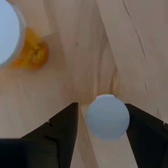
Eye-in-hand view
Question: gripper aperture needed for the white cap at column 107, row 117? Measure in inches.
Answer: Approximately 1.0 in.

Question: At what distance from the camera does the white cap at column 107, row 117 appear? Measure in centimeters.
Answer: 8.7 cm, roughly.

